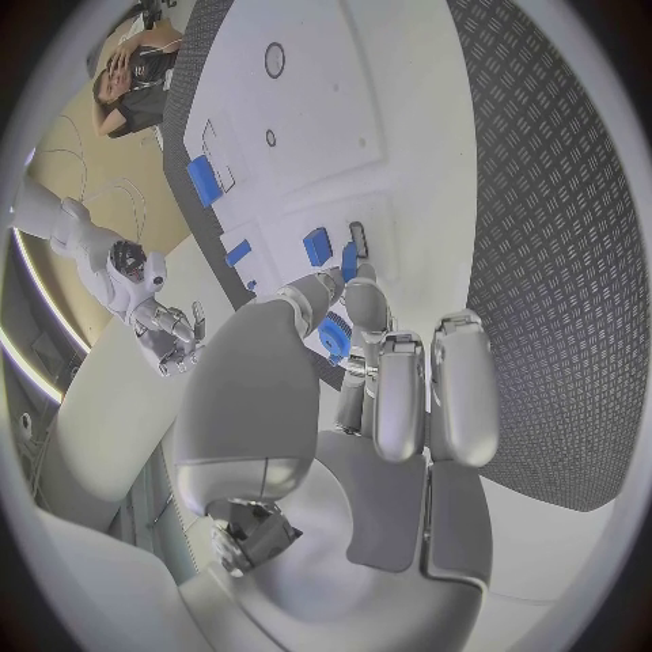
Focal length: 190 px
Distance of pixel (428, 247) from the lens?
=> 105 millimeters
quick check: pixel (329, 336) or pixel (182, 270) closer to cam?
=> pixel (329, 336)
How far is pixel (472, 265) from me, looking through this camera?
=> 94 millimeters
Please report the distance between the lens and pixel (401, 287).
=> 138 millimeters
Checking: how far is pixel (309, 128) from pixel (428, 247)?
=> 104 millimeters
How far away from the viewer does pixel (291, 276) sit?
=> 237 millimeters
